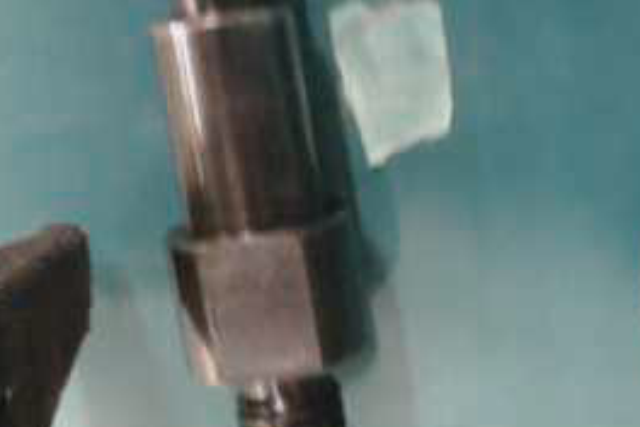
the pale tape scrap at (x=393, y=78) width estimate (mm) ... 11
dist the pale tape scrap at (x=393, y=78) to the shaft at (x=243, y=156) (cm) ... 1.8
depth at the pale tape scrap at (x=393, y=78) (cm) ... 15.3
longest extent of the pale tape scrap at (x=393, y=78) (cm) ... 1.5
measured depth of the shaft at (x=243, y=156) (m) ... 0.144
